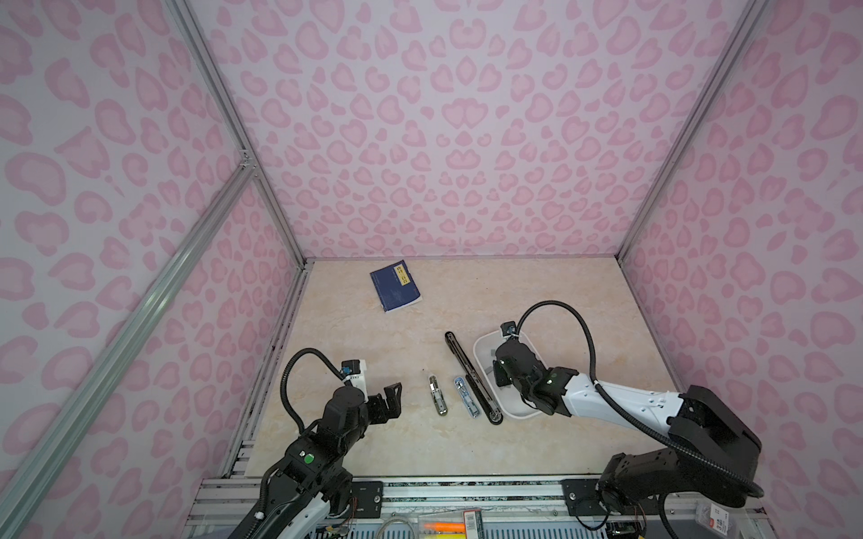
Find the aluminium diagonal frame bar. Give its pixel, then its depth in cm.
(159, 293), 63.1 cm
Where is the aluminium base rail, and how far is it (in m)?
(756, 523), 0.722 m
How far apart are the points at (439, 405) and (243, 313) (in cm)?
60.8
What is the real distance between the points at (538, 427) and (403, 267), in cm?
66.1
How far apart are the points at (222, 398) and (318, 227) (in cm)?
59.3
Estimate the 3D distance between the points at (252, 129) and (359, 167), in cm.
29.0
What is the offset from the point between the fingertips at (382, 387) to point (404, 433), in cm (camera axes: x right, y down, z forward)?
4.9, 12.6, 3.6
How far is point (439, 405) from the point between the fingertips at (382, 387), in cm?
16.7
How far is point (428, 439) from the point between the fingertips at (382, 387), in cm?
17.8
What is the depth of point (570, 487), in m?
0.756
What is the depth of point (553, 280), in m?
1.174
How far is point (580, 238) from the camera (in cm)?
120.8
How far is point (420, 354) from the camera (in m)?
0.987
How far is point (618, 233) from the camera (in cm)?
119.1
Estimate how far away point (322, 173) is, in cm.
101.0
